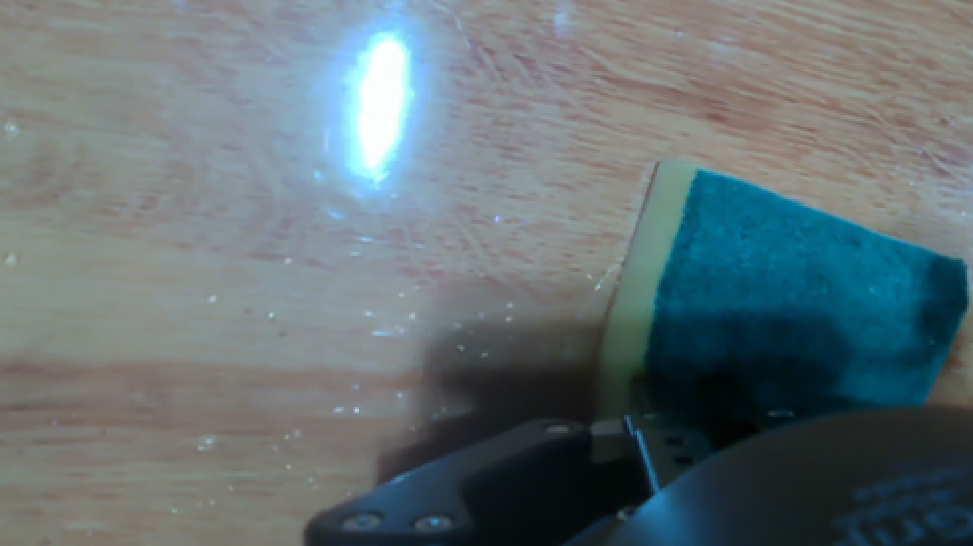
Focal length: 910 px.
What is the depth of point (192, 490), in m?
0.214
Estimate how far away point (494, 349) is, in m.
0.223
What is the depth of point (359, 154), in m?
0.221
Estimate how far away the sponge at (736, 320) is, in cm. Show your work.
True size ≈ 8.1 cm
Edges: (621, 282), (931, 385)
Size in the image = √((931 − 621)² + (385 − 282)²) = 327 px
Depth = focal length × true size ÷ size in the image = 910 × 8.1 ÷ 327 = 22.5 cm
